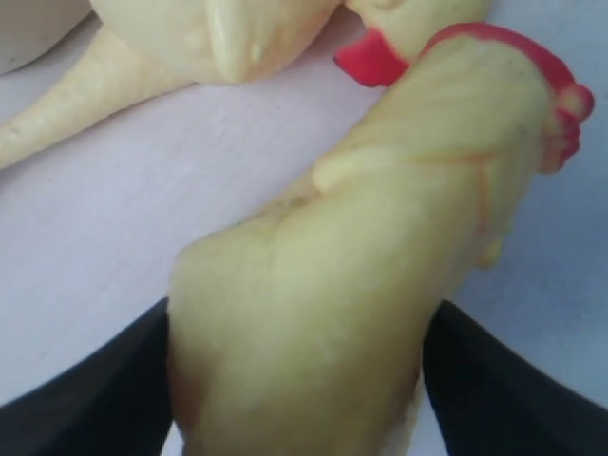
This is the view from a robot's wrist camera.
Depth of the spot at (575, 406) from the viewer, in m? 0.072m.
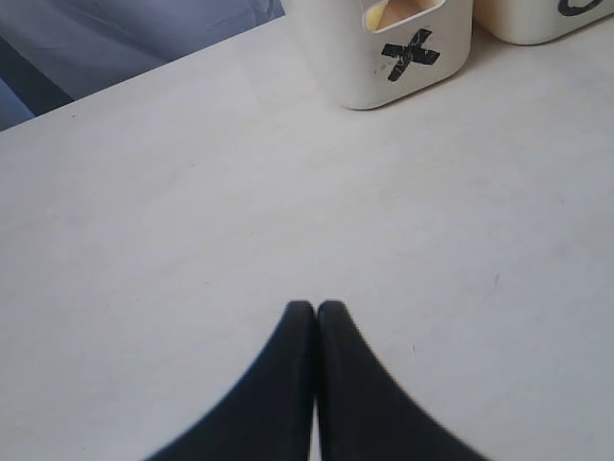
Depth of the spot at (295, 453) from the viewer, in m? 0.065m.
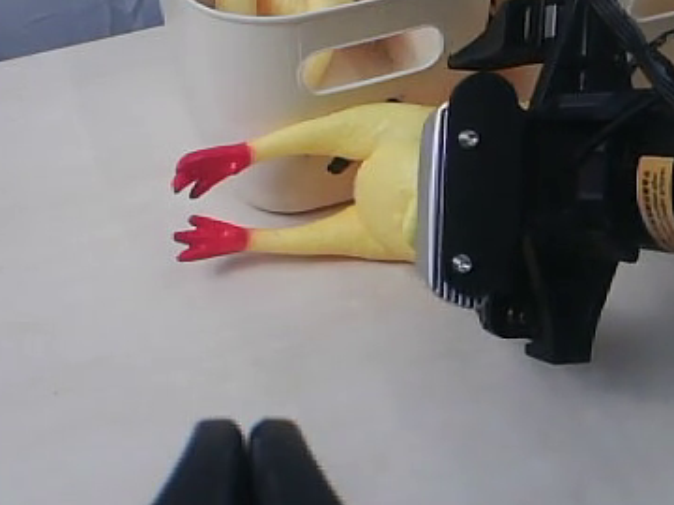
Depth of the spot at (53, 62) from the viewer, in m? 0.685m.
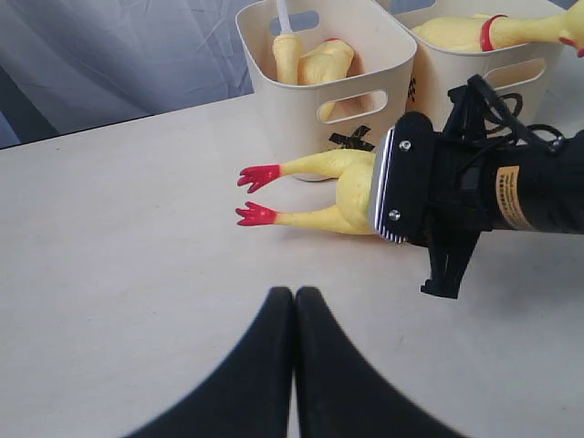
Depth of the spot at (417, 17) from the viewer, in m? 0.689m.
